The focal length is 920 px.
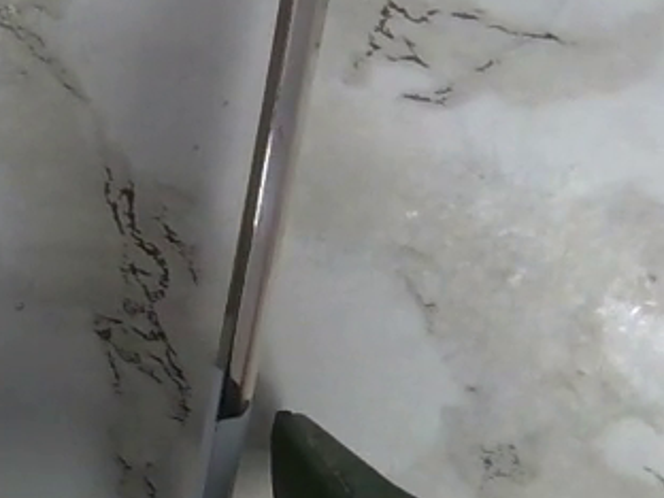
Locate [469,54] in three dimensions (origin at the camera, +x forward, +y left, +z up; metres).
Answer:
(0.147, -0.019, 0.029)

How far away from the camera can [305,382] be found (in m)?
0.15

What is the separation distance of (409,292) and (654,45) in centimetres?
5.1

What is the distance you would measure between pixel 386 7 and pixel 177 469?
0.262ft

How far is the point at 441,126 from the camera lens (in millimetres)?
149

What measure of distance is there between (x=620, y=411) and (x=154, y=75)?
0.312 ft

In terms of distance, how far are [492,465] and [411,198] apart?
0.05 meters

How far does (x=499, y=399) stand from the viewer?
161 mm

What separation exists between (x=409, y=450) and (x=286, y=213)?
4.6 cm

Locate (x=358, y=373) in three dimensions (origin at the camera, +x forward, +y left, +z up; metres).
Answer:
(0.154, -0.004, -0.020)

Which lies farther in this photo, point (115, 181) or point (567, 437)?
point (567, 437)

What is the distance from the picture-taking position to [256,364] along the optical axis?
0.15 metres

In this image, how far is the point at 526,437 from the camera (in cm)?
16.3

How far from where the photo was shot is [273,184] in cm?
14.5

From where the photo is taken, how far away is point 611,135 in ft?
0.51

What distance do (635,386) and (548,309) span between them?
0.02 meters

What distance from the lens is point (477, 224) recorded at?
153 millimetres

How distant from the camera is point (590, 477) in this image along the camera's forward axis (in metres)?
0.17

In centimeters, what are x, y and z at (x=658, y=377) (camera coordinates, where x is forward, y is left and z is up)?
(16.6, -5.3, -2.2)

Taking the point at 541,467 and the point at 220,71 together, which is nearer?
the point at 220,71
